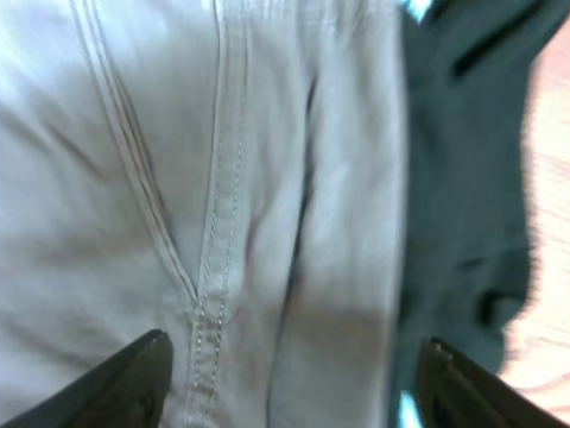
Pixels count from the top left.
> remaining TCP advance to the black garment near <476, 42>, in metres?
0.094 m.
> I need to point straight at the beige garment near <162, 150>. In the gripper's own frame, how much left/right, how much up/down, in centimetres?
Move 4.4 cm to the left and 3.5 cm up.
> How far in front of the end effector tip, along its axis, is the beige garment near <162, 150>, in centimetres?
That'd be 5.4 cm.
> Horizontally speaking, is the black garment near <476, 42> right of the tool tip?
yes
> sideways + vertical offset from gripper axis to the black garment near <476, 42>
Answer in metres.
Aligning the claw with the black garment near <476, 42> in the tool frame takes 0.071 m to the right and 0.067 m up.
